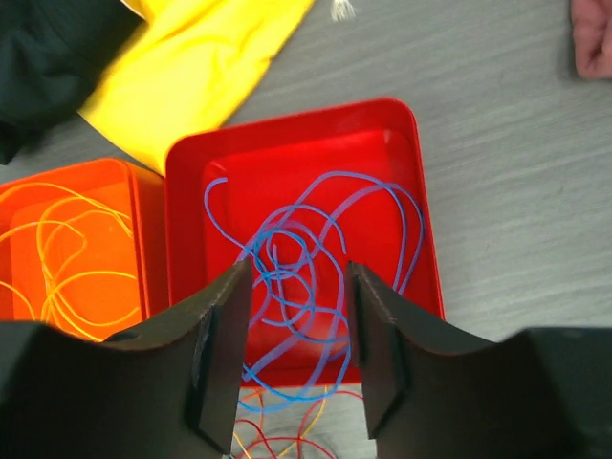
> Can you tell how far the red tray at (403, 114) is from the camera?
25.5 centimetres
> Identify whichever of the spot at pixel (211, 310) and the spot at pixel (282, 97) lies farther from the camera.
the spot at pixel (282, 97)
> please estimate depth for the spot at pixel (273, 143)
30.9 centimetres
> Give the depth of the spot at pixel (212, 237) relative to the camera.
32.0 centimetres
> If you measured straight from the spot at pixel (193, 15) to the red tray at (403, 114) with a ruler, what would you get?
18.7 centimetres
> So how far away from us is the spot at pixel (43, 306) in this picture?
33.7 centimetres
